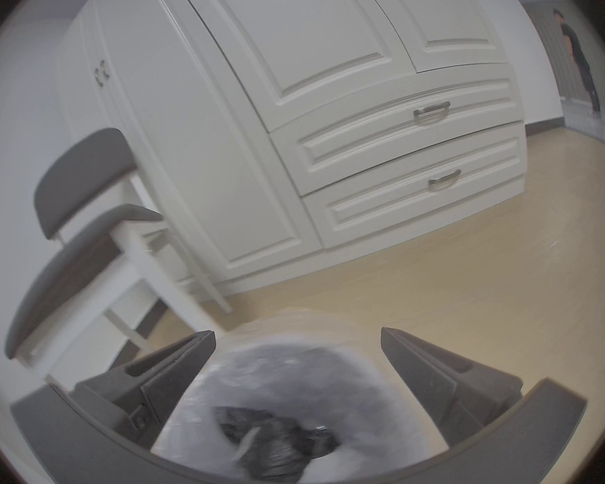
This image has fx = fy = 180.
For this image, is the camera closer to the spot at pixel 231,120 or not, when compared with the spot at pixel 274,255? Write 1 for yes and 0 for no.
1

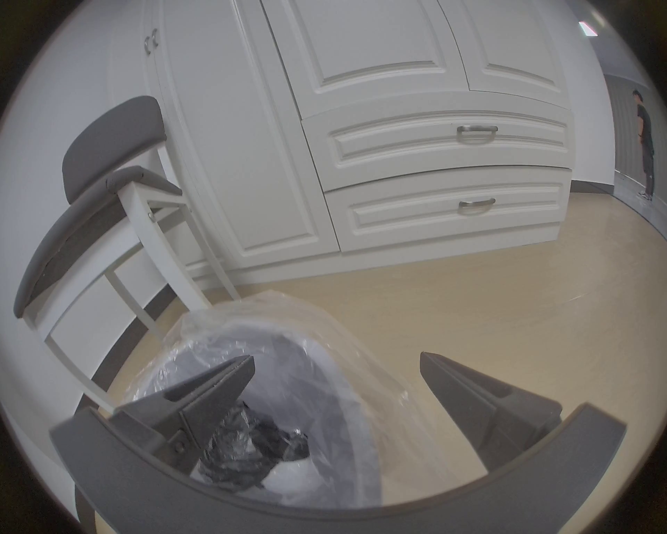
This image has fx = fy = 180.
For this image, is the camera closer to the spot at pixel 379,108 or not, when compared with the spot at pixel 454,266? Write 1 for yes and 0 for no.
1

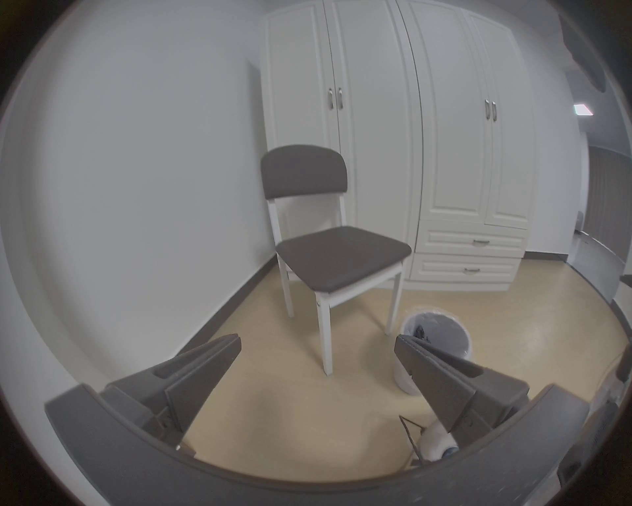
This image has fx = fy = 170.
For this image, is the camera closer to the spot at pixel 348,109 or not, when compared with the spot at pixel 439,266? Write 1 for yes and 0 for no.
1

